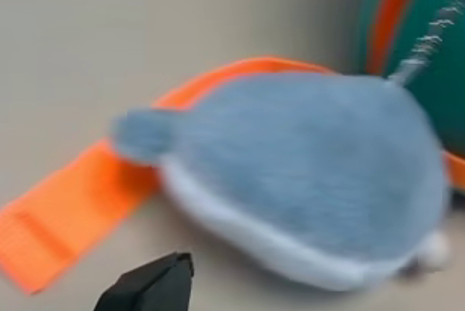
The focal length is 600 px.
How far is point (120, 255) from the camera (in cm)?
19.4
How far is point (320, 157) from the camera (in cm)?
14.6
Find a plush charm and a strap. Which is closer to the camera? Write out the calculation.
Plush charm: pixel (315, 170), depth ≈ 14.5 cm
Strap: pixel (40, 234), depth ≈ 19.0 cm
Compare the depths: 14.5 < 19.0
Closer to the camera: plush charm
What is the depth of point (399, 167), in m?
0.15
